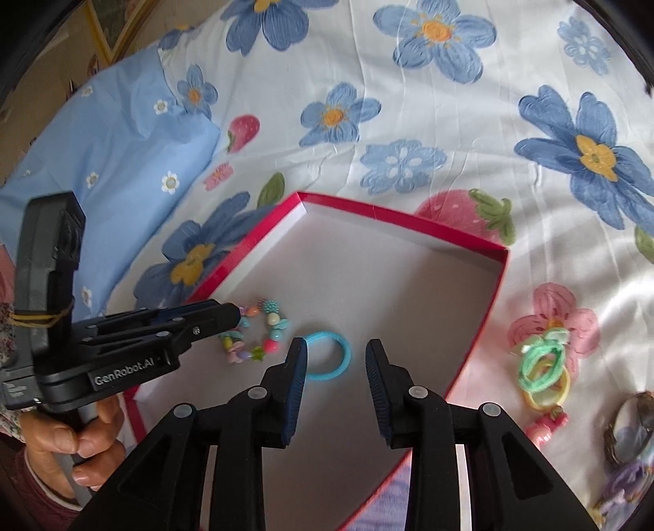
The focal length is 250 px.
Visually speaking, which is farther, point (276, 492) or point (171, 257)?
point (171, 257)

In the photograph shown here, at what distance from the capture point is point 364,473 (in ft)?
0.367

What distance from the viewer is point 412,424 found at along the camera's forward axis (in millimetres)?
67

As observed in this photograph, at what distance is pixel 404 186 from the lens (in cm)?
27.4

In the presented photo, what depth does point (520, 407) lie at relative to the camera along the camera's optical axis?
0.109 metres

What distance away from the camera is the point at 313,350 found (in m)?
0.172

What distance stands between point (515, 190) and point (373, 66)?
281 mm

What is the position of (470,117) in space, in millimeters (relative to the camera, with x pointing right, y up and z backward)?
(202, 236, -267)

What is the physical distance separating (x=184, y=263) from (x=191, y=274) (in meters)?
0.040

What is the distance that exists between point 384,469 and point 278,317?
0.433 ft

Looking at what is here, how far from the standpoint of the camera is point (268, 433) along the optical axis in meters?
0.065

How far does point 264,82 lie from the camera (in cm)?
36.4

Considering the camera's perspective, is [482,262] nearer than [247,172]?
Yes

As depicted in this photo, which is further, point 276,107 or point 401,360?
point 276,107

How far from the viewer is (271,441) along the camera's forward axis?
65mm

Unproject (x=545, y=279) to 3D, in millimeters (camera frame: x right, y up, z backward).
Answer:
(173, 0, -149)

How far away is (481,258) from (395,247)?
0.230 feet
